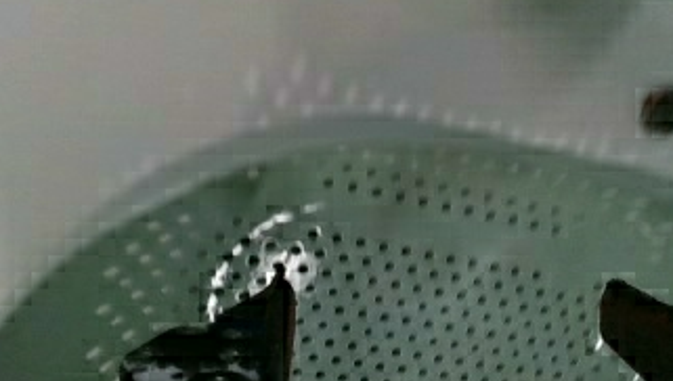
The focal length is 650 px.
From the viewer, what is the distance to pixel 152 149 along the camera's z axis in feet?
0.750

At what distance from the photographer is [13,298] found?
224mm

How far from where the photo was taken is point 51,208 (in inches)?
8.91

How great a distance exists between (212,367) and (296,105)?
0.139 meters

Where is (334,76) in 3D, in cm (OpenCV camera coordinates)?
(-0.1, -4.1, 23.3)

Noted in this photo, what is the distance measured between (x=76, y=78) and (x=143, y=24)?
0.095ft

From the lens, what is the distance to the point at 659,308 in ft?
0.490

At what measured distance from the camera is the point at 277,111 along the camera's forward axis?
234 mm

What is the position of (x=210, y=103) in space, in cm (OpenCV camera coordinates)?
(-4.4, -3.1, 22.7)

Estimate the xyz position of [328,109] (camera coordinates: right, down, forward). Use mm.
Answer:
(-3, -30, 238)

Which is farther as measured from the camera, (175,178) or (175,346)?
(175,178)

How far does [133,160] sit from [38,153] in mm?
31

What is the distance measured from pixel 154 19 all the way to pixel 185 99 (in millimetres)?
28

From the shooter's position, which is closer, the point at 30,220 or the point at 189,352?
the point at 189,352

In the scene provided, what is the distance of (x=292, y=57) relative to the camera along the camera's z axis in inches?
8.92

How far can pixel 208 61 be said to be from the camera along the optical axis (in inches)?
8.68

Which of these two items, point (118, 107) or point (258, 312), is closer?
point (258, 312)

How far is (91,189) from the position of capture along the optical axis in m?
0.228

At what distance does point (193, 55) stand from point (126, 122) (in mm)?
33

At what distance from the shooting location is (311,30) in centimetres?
22.4
